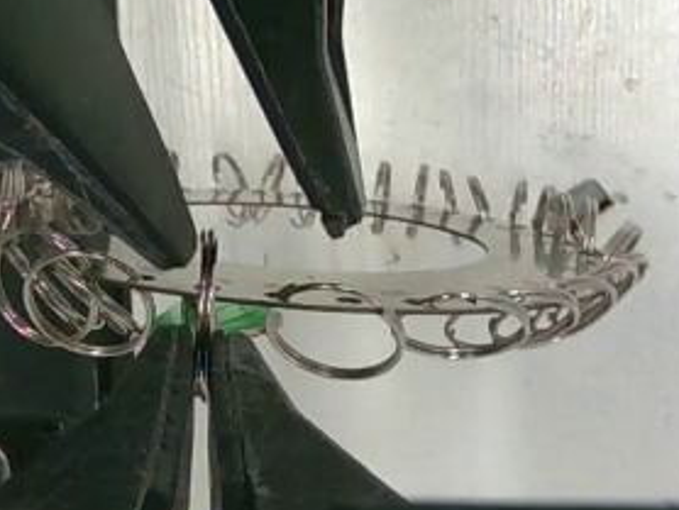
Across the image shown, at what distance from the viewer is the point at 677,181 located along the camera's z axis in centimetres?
36.4

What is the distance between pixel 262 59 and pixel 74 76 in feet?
0.096

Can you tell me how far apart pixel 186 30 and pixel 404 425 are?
0.178 meters

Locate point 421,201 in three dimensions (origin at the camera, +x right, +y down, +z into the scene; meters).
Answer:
(0.030, -0.021, 0.374)

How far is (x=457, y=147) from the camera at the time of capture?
0.370 meters

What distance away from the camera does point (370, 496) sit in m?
0.084

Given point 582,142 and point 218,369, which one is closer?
point 218,369

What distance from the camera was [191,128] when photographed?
379mm

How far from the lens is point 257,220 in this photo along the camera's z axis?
0.381 m

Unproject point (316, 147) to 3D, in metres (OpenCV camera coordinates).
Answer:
(-0.003, -0.015, 0.131)

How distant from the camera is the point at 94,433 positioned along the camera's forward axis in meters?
0.097

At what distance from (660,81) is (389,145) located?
9.9cm

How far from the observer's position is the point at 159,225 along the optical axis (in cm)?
14.4

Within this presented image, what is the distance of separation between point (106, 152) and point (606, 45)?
270 mm

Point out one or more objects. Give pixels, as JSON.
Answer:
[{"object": "keyring", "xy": [519, 289]}]

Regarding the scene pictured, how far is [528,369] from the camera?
379 millimetres

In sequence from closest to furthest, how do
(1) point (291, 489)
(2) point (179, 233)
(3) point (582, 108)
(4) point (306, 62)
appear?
1. (1) point (291, 489)
2. (4) point (306, 62)
3. (2) point (179, 233)
4. (3) point (582, 108)

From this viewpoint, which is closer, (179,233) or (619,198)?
(179,233)
